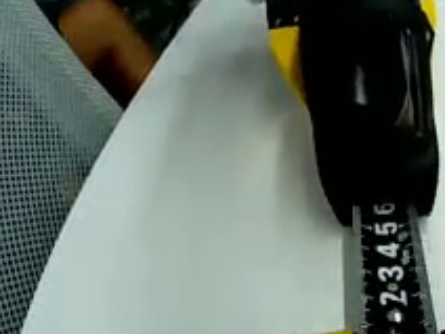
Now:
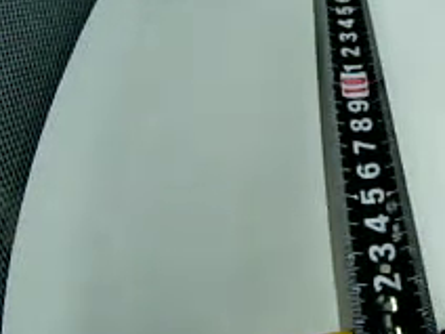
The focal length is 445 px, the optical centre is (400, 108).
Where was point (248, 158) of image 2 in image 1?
out of view
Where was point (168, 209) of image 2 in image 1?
out of view
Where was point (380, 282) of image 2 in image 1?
moved
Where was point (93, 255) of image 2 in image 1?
out of view
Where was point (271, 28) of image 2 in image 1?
out of view
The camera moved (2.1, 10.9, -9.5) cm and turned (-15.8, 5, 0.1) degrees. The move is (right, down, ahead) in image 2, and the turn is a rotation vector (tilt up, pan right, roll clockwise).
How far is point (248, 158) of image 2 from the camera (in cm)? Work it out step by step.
Match in image 1: out of view, so can't triangulate
Estimated depth: about 16.6 cm
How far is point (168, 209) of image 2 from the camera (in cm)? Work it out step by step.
Match in image 1: out of view, so can't triangulate
Estimated depth: about 15.2 cm
